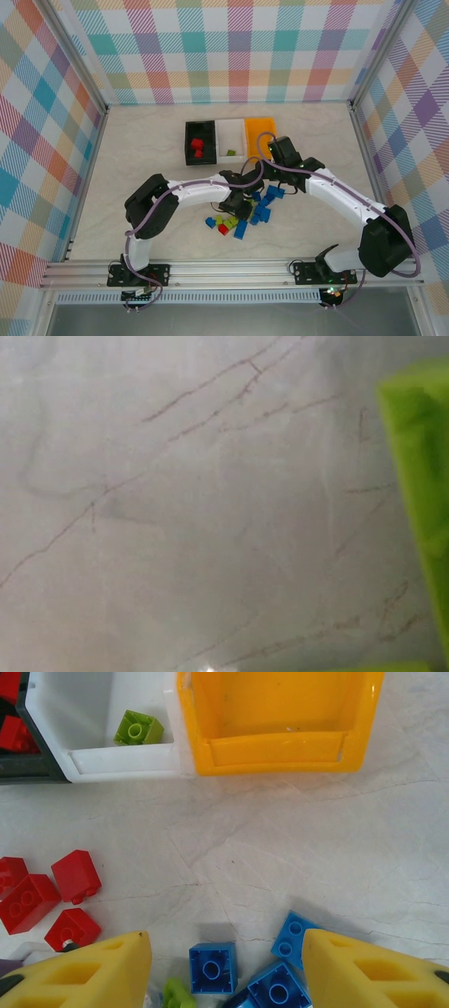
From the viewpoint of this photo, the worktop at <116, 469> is nine centimetres away.
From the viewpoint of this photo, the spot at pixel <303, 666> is ten centimetres away.
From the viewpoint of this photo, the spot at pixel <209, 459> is nine centimetres away.
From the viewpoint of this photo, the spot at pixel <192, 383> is eight centimetres away.
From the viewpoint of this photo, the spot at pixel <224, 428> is eight centimetres away.
